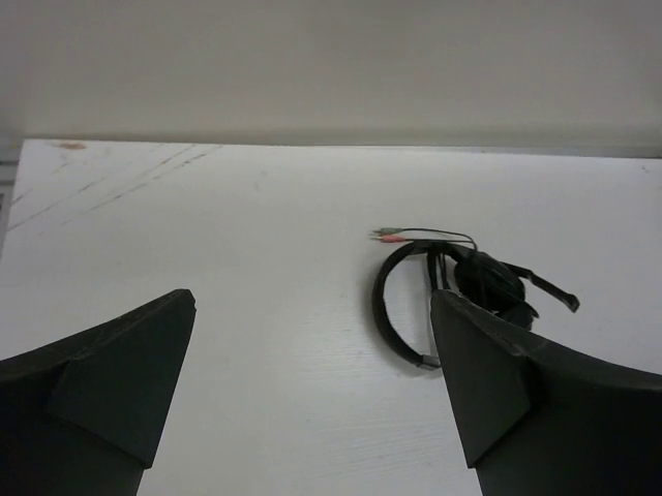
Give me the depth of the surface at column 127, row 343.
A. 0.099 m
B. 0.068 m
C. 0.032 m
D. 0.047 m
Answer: A. 0.099 m
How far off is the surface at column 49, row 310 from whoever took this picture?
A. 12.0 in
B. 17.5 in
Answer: B. 17.5 in
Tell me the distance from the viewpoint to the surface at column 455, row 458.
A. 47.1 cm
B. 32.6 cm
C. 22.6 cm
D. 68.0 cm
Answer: A. 47.1 cm
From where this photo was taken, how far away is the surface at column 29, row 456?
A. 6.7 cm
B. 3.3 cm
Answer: A. 6.7 cm
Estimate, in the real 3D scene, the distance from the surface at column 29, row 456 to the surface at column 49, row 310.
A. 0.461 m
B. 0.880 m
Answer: A. 0.461 m
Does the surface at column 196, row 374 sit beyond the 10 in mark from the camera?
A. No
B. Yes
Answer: B. Yes
